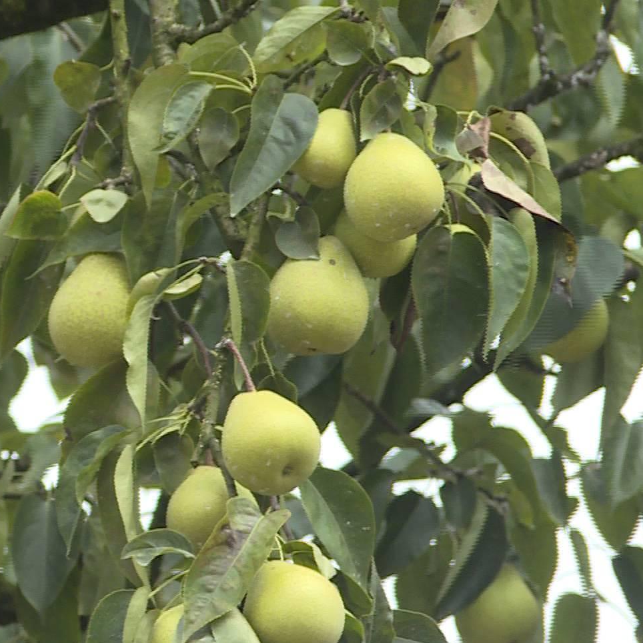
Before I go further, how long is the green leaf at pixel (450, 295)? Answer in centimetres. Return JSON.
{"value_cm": 8.6}
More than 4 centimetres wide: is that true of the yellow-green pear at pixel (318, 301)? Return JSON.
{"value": true}
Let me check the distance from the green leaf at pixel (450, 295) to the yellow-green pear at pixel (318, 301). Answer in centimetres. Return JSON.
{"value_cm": 10.2}
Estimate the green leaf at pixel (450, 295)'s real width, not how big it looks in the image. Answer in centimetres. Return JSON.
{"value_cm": 4.8}
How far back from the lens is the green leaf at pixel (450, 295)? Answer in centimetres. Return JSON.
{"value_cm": 150.6}
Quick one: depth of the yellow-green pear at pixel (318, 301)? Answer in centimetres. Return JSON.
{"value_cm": 145.9}
